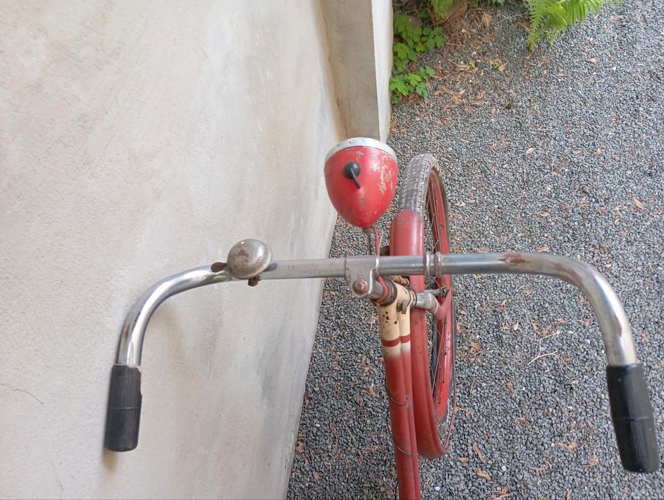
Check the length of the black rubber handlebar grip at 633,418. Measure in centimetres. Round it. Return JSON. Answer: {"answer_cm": 11}
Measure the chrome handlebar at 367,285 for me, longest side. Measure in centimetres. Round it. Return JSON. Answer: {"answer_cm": 54}
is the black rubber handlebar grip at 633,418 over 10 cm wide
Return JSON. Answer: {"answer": false}
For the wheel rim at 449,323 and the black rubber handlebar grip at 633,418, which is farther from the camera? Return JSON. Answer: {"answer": "wheel rim"}
